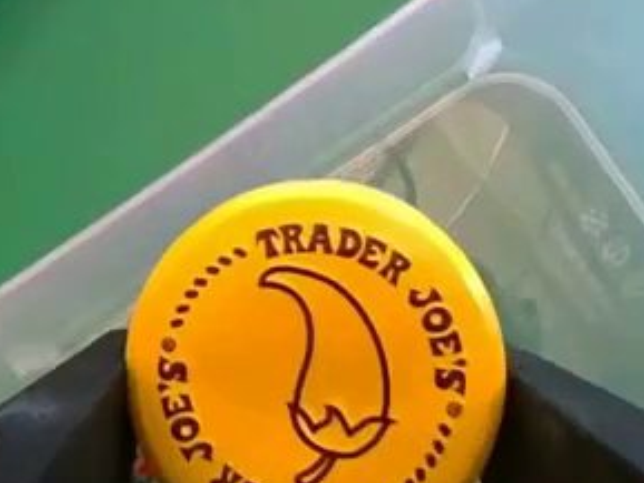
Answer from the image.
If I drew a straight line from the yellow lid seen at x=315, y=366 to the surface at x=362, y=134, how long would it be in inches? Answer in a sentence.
The 3D distance between the yellow lid seen at x=315, y=366 and the surface at x=362, y=134 comes to 5 inches.
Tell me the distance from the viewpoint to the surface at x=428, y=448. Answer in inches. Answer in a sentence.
Seen from the camera, the surface at x=428, y=448 lies at a depth of 3 inches.
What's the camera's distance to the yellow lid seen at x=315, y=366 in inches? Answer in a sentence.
The camera is separated from the yellow lid seen at x=315, y=366 by 4 inches.
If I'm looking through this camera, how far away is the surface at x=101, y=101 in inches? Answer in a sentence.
Along the camera's viewing axis, the surface at x=101, y=101 is 8 inches out.
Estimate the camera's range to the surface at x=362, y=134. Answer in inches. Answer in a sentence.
The camera's distance to the surface at x=362, y=134 comes out to 8 inches.
